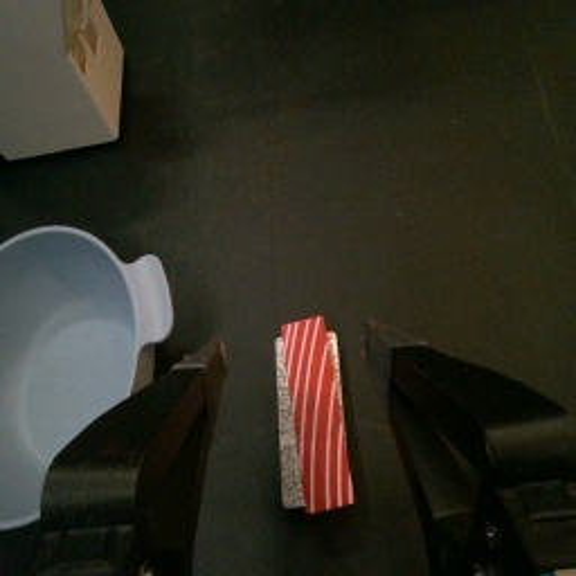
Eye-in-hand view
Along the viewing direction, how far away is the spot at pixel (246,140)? 24.5cm
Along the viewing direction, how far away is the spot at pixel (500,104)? 23.8cm
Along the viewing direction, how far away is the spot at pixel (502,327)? 20.2cm
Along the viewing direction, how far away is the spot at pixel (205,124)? 25.1cm
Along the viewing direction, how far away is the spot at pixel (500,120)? 23.5cm
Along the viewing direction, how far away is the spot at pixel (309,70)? 25.6cm
